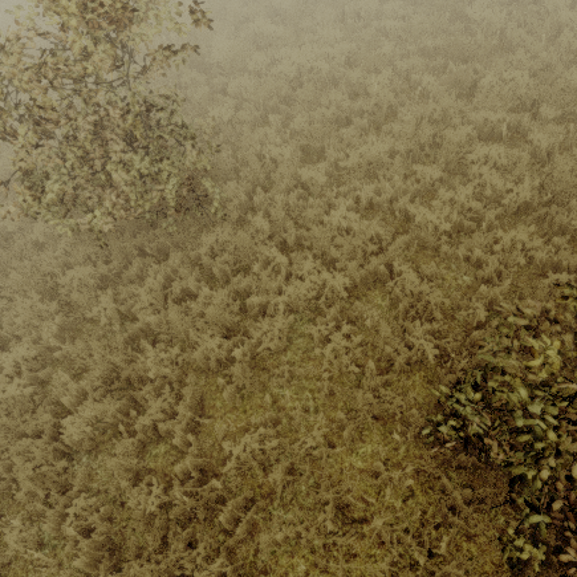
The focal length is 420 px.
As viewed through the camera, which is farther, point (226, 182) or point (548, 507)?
point (226, 182)

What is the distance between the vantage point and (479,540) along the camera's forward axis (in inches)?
160

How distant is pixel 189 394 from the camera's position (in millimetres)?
5221

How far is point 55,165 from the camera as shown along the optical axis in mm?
5522

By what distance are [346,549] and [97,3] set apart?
233 inches

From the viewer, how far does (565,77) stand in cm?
729

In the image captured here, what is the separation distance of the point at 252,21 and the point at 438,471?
1124 cm

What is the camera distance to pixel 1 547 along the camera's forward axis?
5000 millimetres

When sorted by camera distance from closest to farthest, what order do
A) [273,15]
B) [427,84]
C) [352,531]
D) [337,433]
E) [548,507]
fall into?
[548,507] → [352,531] → [337,433] → [427,84] → [273,15]

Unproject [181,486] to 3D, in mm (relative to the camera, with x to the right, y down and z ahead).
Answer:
(-1178, 2202, 4801)

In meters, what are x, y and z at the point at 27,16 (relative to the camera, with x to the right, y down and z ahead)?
(-2.70, -2.83, 4.61)

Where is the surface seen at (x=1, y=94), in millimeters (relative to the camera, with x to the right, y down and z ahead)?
(-3041, -2069, 4755)

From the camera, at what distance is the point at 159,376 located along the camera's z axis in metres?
5.39

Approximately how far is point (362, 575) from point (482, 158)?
5.85 meters

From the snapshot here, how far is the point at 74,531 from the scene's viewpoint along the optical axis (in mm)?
4794

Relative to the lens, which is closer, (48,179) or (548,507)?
(548,507)

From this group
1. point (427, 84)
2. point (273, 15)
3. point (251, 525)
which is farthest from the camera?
point (273, 15)

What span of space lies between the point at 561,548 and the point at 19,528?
18.3 feet

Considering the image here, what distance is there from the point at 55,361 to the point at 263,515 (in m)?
3.87

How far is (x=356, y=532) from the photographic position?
4.33 meters

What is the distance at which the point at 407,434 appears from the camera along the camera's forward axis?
4.48 m

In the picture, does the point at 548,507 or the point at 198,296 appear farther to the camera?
the point at 198,296

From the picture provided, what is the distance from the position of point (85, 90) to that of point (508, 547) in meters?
6.40
